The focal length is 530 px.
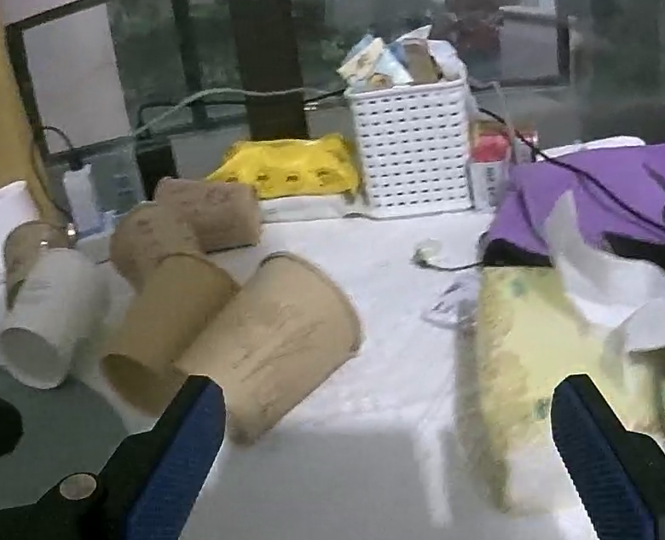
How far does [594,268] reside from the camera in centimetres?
19.7

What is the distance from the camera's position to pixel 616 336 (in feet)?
0.631

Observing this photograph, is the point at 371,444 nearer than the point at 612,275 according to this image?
No

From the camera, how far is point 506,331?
0.223m

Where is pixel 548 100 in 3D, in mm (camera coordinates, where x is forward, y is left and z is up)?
(638, -287, 227)

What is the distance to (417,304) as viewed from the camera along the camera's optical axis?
1.103 ft

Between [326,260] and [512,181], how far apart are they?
16.0cm

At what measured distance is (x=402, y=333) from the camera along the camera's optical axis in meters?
0.313

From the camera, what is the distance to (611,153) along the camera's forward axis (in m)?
0.384

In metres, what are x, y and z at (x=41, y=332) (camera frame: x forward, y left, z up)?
(0.294, 0.184, -0.041)

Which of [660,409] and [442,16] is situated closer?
[660,409]

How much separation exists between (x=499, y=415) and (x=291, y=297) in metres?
0.115

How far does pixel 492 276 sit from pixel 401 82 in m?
0.231

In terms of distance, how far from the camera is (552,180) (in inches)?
14.84

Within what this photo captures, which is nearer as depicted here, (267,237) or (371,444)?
(371,444)

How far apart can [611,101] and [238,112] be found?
517 mm

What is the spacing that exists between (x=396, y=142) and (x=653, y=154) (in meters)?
0.218

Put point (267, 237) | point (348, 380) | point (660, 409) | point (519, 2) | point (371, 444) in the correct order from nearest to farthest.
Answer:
point (660, 409), point (371, 444), point (348, 380), point (267, 237), point (519, 2)

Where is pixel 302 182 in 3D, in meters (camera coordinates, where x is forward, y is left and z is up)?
(0.466, 0.028, 0.078)

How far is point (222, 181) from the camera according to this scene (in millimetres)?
447

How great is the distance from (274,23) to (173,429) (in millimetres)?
517

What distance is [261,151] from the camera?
474mm

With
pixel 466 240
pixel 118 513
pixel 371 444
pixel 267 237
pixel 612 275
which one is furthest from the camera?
pixel 267 237
